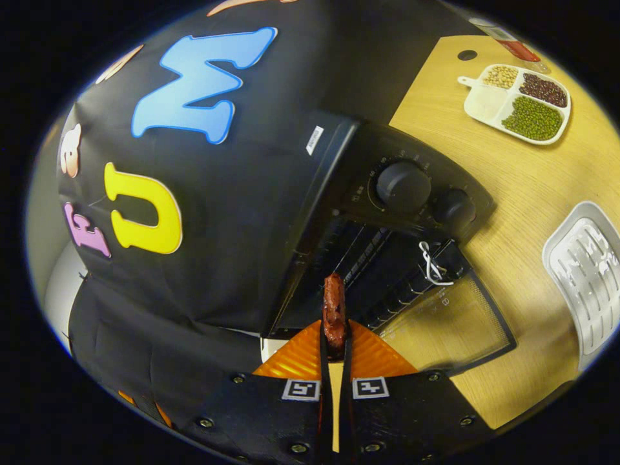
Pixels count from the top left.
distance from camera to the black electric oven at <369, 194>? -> 12.9 centimeters from the camera.
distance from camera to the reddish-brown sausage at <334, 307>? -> 11.7 centimeters from the camera.
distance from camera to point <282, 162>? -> 40.6 centimeters from the camera.
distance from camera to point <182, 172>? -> 40.6 centimeters from the camera.
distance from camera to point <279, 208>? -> 48.3 centimeters from the camera.
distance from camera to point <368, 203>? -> 13.5 centimeters from the camera.
